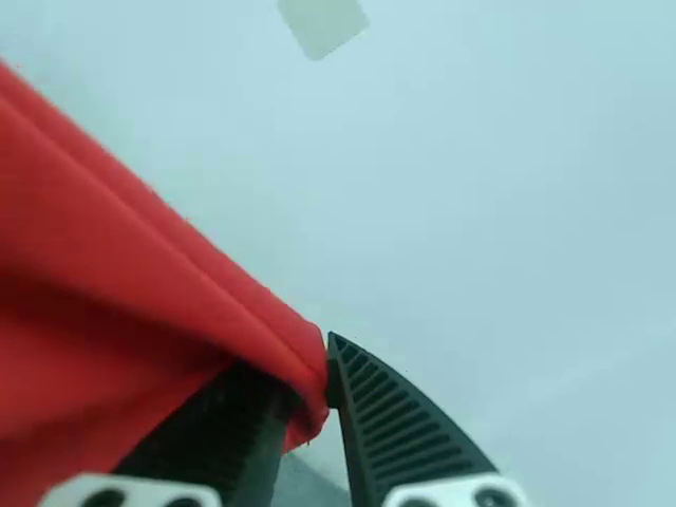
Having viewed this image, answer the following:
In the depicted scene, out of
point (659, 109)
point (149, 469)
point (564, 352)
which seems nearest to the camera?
point (149, 469)

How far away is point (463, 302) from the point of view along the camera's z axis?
49.9cm

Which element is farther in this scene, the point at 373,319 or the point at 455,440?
the point at 373,319

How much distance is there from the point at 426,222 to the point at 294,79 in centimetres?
18.5

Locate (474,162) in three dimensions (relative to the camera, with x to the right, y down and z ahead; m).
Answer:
(0.121, -0.088, 0.455)

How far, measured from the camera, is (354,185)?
47.0 centimetres

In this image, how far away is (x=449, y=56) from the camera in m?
0.43

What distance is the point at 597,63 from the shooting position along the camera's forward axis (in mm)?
417

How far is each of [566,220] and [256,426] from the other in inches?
16.89

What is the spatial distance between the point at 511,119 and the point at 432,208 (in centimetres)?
10.8

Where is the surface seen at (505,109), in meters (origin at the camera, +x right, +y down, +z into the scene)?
(0.145, -0.134, 0.440)

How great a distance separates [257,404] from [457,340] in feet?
1.44

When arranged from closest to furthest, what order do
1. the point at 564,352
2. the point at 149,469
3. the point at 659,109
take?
the point at 149,469, the point at 659,109, the point at 564,352

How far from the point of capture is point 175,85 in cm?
43.8

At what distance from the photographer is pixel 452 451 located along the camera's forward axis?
87 mm

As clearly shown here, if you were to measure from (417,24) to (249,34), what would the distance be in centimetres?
14.9

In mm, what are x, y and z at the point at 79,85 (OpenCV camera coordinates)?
(-255, -160, 453)

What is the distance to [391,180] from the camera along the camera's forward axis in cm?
46.8

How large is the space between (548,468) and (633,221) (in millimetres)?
292

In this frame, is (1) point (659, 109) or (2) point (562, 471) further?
(2) point (562, 471)

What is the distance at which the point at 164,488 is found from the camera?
0.232 feet

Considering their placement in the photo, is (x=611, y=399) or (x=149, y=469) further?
(x=611, y=399)

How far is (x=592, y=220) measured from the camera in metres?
0.45
